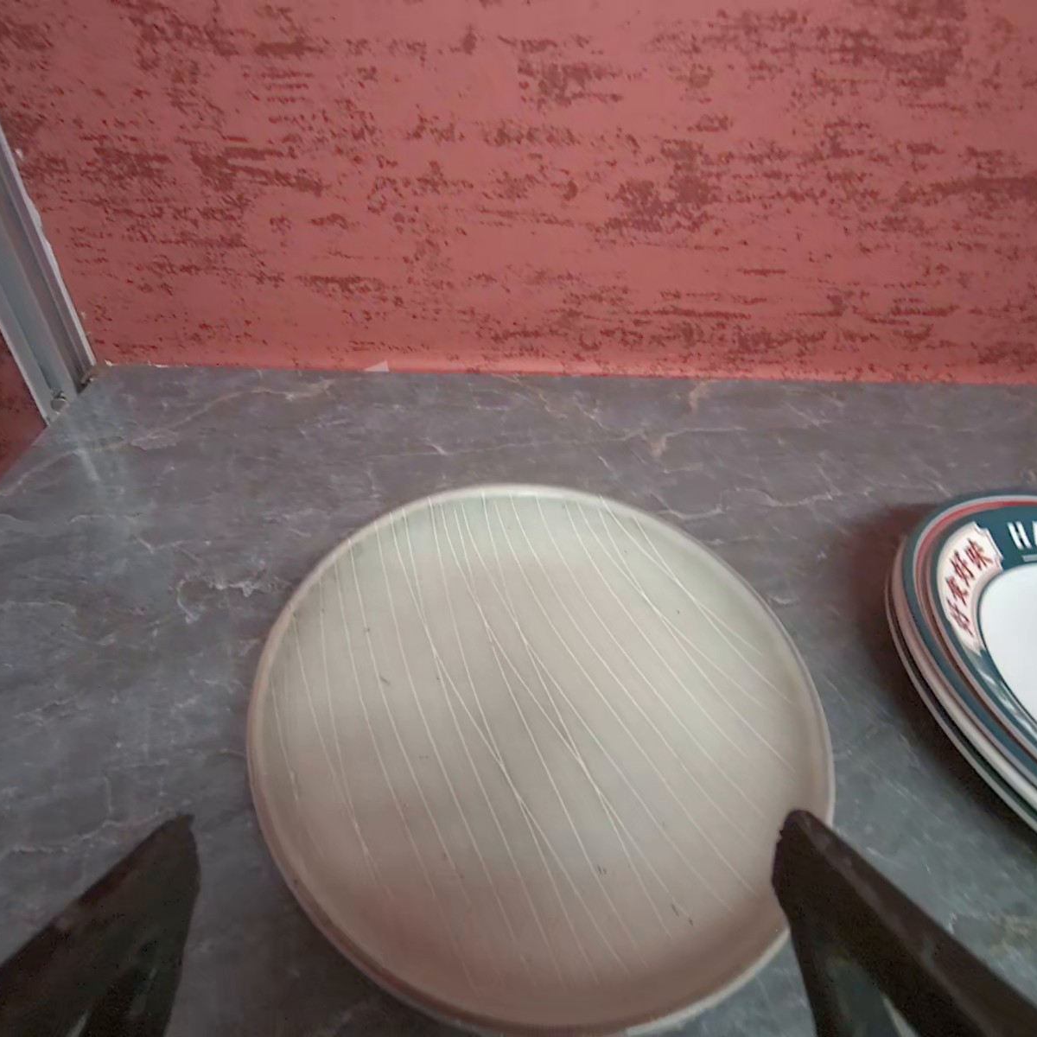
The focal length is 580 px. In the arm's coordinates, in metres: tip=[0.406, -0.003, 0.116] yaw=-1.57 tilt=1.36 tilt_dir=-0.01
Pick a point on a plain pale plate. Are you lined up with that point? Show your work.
Plain pale plate: pixel (541, 747)
Spot straight below the gripper: (470, 1013)
Error right in the image ≈ 0.025 m
Error up in the image ≈ 0.076 m
Image right, in the arm's axes = (cos(yaw), sin(yaw)) = (cos(-1.57), sin(-1.57)) = (0.001, -1.000)
Image up, in the arm's axes = (-sin(yaw), cos(yaw)) = (1.000, 0.001)
Move = error right · image right + error up · image up = 0.025 · (0.001, -1.000) + 0.076 · (1.000, 0.001) = (0.076, -0.025) m
Goal = tip + move = (0.406, -0.003) + (0.076, -0.025) = (0.482, -0.028) m
Length of the move = √(0.076² + (-0.025)²) = 0.080 m
Lined up (within 0.02 m)? 0.080 ≥ 0.02, so no
